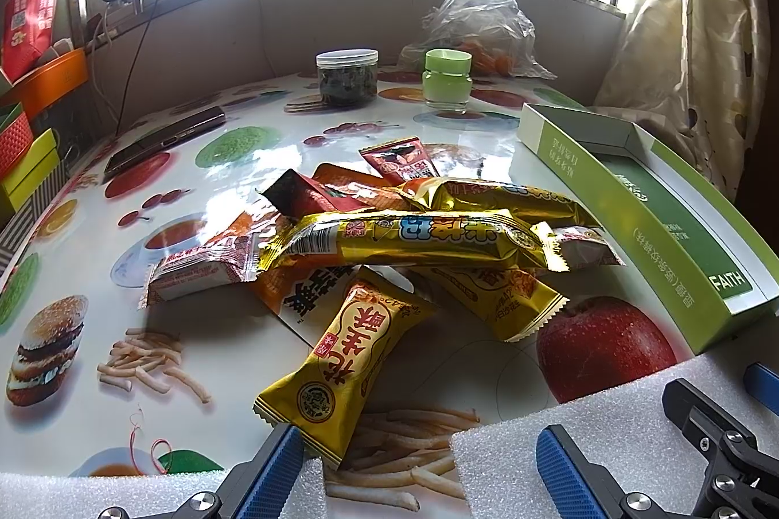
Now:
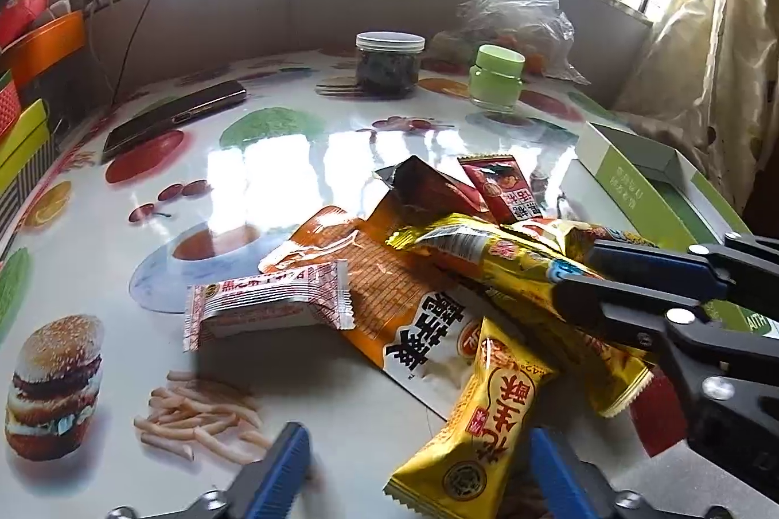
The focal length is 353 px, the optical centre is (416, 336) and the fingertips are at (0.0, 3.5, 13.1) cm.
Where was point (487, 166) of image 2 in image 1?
[389, 150]
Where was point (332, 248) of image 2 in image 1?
[257, 227]
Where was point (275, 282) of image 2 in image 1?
[201, 250]
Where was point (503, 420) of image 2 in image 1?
[352, 344]
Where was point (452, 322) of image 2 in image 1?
[342, 275]
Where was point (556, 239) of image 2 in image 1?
[427, 193]
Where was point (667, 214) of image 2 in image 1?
[605, 175]
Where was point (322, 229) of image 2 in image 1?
[254, 215]
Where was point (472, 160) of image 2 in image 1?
[374, 149]
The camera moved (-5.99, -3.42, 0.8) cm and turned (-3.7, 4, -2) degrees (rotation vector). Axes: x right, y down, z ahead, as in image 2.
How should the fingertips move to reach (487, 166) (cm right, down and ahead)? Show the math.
Same point in image 1: (389, 150)
Lens distortion: too large to triangulate
Depth ≈ 17.1 cm
Right of the camera ≈ 3.8 cm
Down from the camera ≈ -9.1 cm
Offset = (right, down, depth) − fingertips = (3.8, -9.1, 17.1) − (0.0, 3.5, 13.1) = (3.8, -12.6, 4.0) cm
Is that point where the fingertips would close? no
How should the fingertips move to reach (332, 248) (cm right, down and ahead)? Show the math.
Same point in image 1: (257, 227)
Lens distortion: too large to triangulate
Depth ≈ 16.0 cm
Right of the camera ≈ -3.9 cm
Down from the camera ≈ -4.2 cm
Offset = (right, down, depth) − fingertips = (-3.9, -4.2, 16.0) − (0.0, 3.5, 13.1) = (-3.9, -7.7, 2.9) cm
Is that point where the fingertips would close? no
